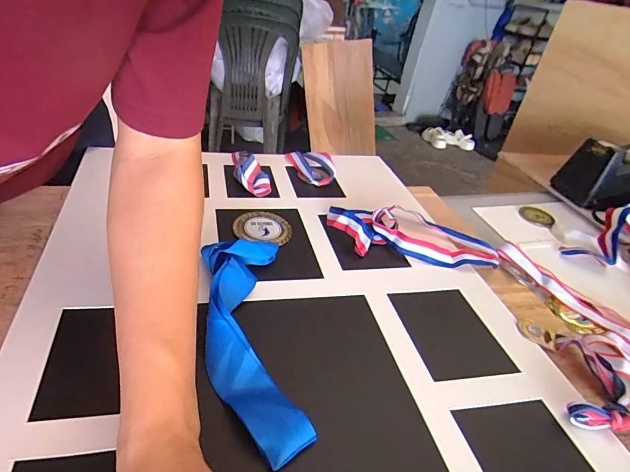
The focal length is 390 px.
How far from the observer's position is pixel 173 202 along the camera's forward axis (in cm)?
29.4

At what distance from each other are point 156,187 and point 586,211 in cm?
64.7

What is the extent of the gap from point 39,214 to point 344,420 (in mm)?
425

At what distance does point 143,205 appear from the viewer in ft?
0.943

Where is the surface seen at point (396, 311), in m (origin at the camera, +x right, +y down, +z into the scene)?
(0.081, 0.079, 0.418)

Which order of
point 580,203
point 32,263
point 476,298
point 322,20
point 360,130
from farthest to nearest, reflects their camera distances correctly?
point 360,130, point 322,20, point 580,203, point 476,298, point 32,263

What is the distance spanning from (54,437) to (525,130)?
1.026m

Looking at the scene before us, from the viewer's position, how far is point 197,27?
255 millimetres

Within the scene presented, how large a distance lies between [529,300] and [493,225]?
0.520 feet

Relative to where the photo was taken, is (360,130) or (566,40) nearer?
(566,40)

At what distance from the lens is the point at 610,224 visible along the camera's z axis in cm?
59.6

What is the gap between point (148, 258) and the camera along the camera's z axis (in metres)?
0.274

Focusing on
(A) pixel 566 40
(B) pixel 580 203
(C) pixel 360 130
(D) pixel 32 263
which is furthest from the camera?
(C) pixel 360 130

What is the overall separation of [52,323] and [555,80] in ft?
3.239

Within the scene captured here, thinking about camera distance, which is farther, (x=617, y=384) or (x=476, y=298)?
(x=476, y=298)

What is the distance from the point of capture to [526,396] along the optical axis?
0.370 m

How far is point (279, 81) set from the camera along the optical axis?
174.2 centimetres

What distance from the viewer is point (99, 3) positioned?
0.656ft

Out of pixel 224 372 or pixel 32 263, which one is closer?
pixel 224 372

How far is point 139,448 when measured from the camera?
216 mm

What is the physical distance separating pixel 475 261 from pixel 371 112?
1.794 metres

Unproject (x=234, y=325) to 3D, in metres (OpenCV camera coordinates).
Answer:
(-0.071, 0.077, 0.326)

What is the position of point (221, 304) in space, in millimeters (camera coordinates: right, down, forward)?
(-84, 60, 332)
